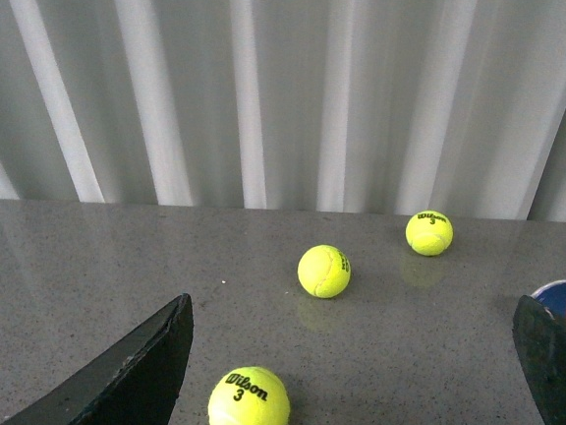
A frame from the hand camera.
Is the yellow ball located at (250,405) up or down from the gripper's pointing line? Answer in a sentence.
Shift down.
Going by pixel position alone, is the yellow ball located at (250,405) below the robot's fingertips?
Yes.
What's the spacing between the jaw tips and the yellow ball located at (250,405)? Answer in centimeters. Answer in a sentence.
I'd put it at 24.8cm.
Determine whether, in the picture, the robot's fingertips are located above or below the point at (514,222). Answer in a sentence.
The robot's fingertips appear below the point at (514,222) in the picture.
